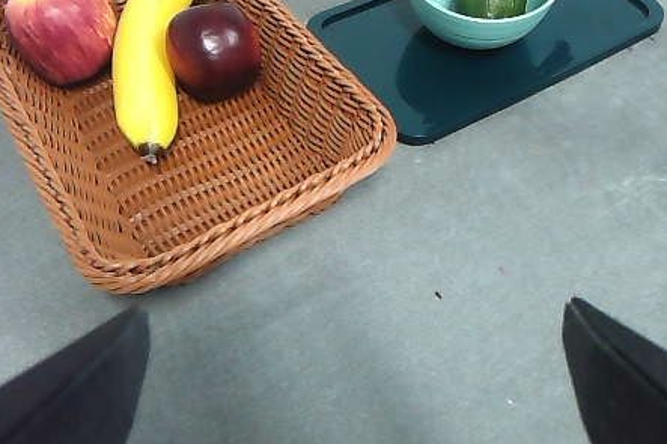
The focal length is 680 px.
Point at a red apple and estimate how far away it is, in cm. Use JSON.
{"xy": [59, 24], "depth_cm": 46.3}
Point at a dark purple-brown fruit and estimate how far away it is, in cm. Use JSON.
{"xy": [214, 48], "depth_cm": 45.9}
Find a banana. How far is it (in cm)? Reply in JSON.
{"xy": [154, 21], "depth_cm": 48.9}
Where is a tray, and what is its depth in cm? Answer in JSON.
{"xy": [469, 83], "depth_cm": 52.1}
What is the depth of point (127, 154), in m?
0.47
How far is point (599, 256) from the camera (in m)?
0.42
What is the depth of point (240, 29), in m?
0.47
